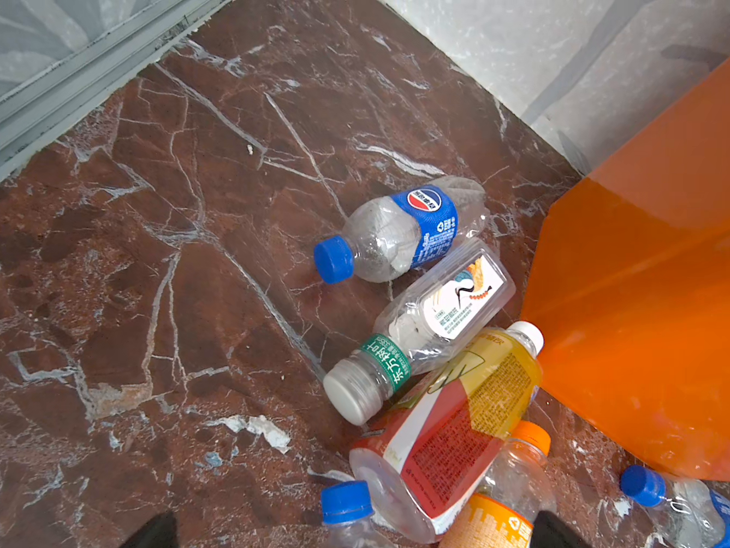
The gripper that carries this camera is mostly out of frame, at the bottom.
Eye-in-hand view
**Check the distance from my fingertips to the blue-labelled bottle at <702, 524>. In millimetres, please. A rough figure will do. Answer in a sentence.**
The blue-labelled bottle at <702, 524> lies roughly 397 mm from the fingertips.

**Check the distance from my fingertips to the white label at <458, 301>. In millimetres, please. A rough figure will do. Answer in a sentence.**
The white label at <458, 301> lies roughly 198 mm from the fingertips.

